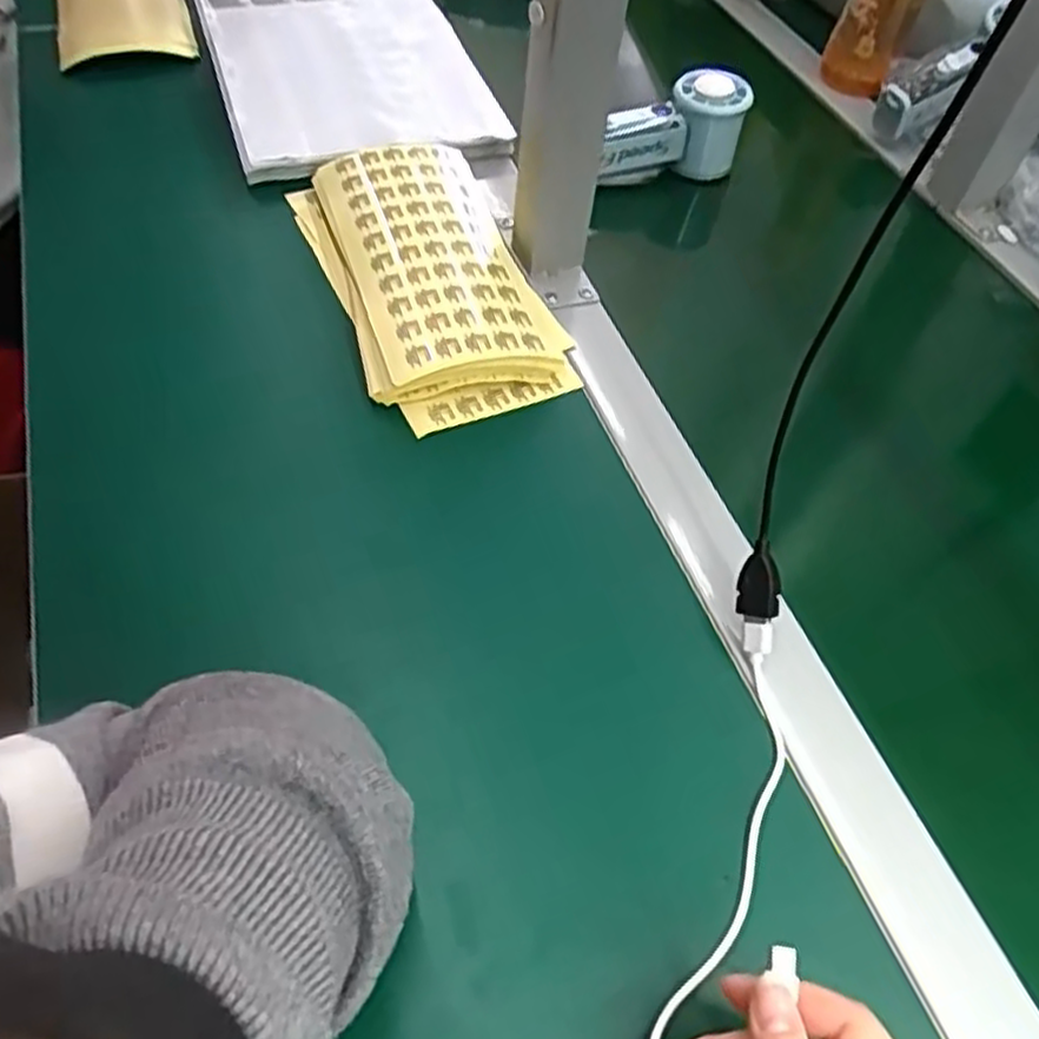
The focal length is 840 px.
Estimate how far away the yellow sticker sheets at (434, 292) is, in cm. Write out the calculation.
Edges: (377, 149), (492, 417)
Physical size ≈ 18.5 cm
Apparent size = √((492 - 377)² + (417 - 149)²) = 292 px
Distance from the camera = focal length · physical size / apparent size = 840 · 18.5 / 292 = 53.2 cm
